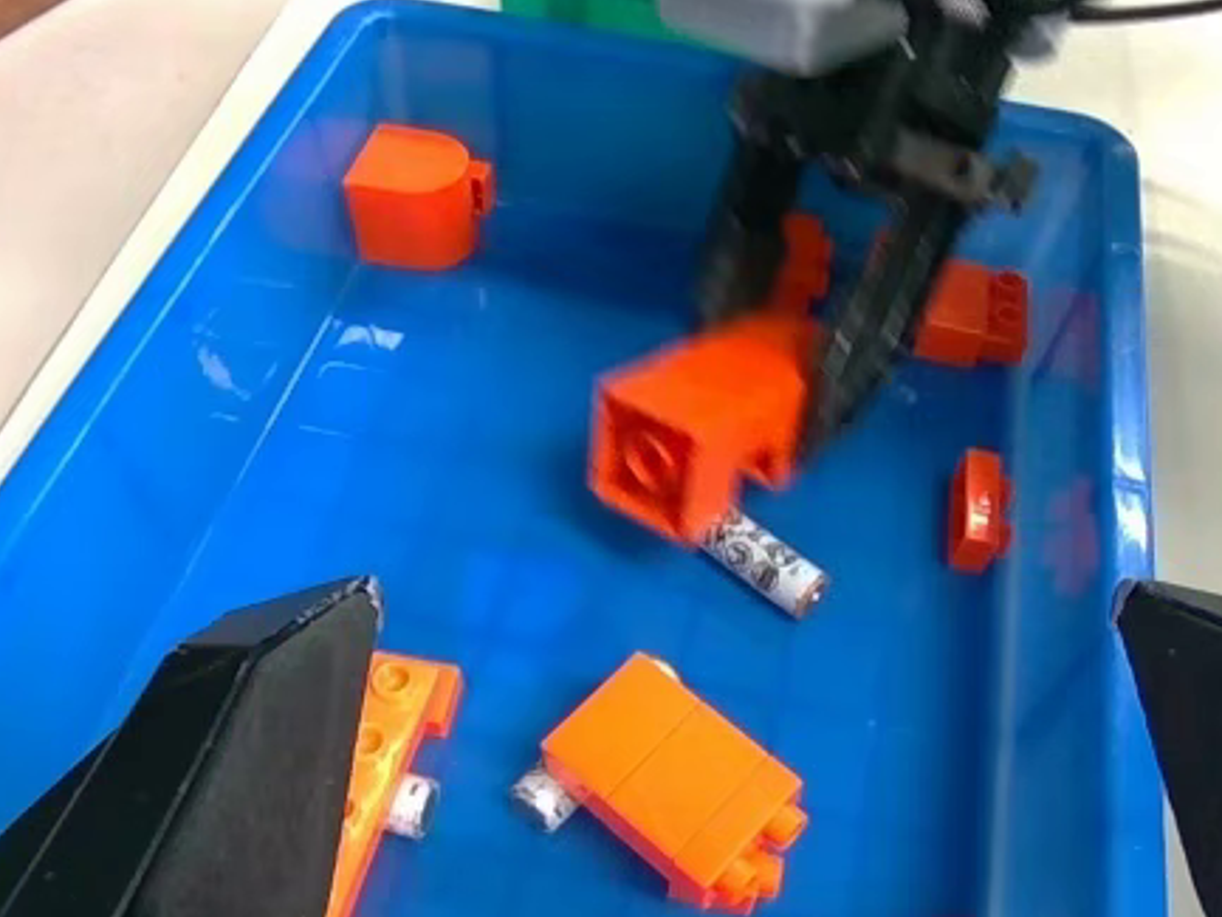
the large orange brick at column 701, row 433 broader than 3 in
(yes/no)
no

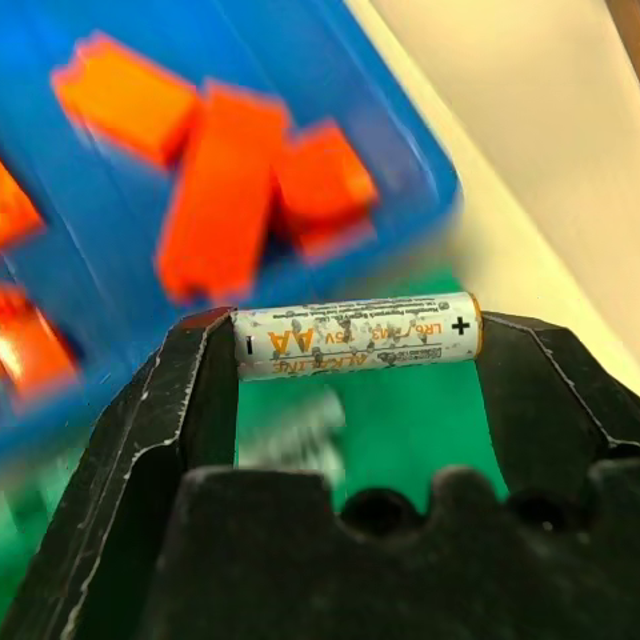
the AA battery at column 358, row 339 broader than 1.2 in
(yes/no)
no

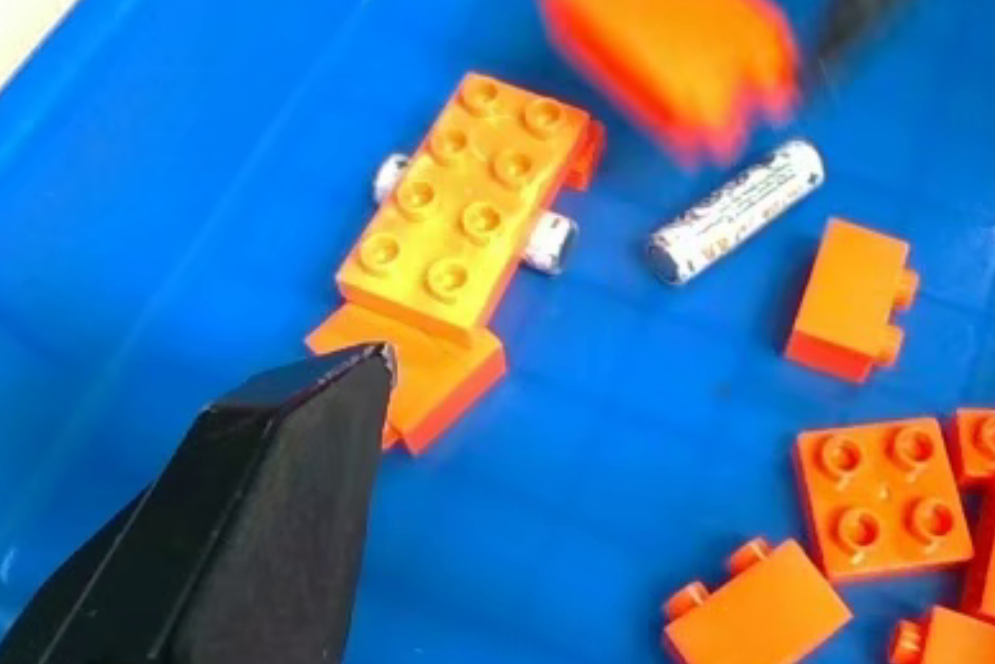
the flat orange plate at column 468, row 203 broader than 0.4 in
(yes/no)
yes

